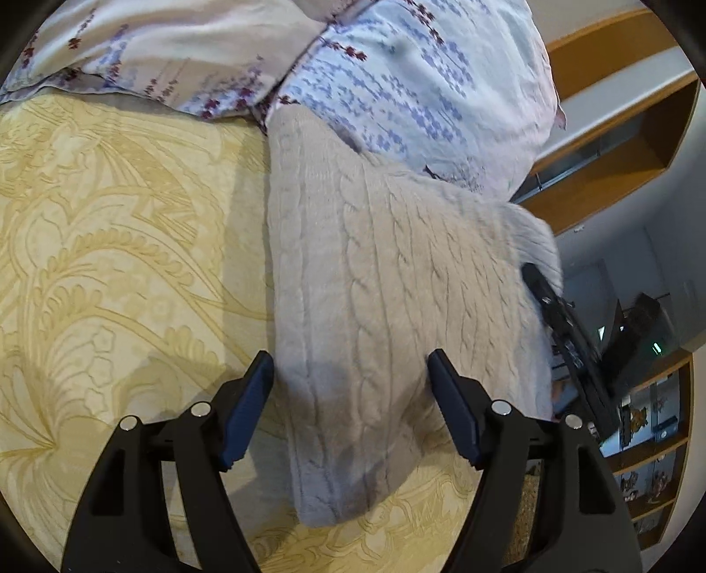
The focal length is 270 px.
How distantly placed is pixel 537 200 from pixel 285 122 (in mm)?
1731

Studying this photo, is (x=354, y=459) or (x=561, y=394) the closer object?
(x=354, y=459)

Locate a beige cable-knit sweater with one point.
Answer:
(375,282)

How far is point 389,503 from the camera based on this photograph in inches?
5.21

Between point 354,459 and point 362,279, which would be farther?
point 362,279

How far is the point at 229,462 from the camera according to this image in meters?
0.06

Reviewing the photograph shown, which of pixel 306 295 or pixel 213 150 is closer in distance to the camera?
pixel 306 295

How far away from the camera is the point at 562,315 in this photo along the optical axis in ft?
0.55

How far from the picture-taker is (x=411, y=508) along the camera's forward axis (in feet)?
0.46

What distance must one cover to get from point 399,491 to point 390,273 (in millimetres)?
143

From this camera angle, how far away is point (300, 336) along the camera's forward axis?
111 mm

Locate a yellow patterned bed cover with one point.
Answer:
(110,265)

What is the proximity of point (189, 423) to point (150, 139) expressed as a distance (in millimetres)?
164

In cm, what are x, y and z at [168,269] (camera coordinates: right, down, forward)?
(-8.7, -0.9, 10.7)

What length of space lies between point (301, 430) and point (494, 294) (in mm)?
158

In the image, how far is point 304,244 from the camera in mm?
126

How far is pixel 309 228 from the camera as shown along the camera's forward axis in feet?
0.42

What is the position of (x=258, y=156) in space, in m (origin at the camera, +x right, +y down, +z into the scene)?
(-0.069, -0.099, 0.178)

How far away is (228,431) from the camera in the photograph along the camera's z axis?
0.07 m
